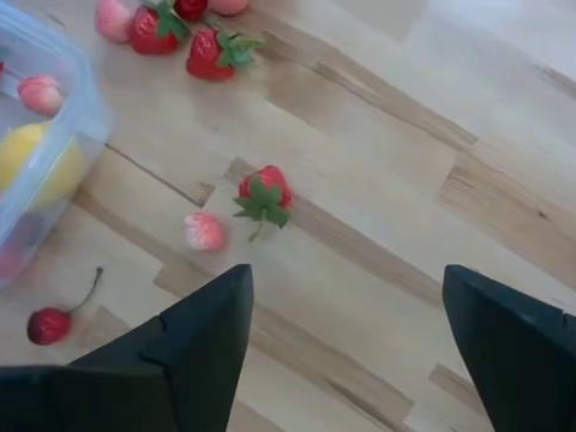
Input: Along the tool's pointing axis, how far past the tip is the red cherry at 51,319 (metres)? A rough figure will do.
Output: Approximately 0.10 metres
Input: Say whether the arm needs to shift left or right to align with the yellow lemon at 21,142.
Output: Left
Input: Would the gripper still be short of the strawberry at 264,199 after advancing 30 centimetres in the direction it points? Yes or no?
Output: No
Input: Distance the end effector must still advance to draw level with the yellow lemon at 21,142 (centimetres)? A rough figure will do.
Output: Approximately 13 centimetres
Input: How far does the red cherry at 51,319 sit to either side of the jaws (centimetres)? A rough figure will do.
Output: Left 18 centimetres
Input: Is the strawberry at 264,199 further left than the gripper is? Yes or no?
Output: Yes
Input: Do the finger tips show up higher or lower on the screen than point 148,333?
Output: Higher
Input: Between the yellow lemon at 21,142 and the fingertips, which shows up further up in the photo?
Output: The yellow lemon at 21,142
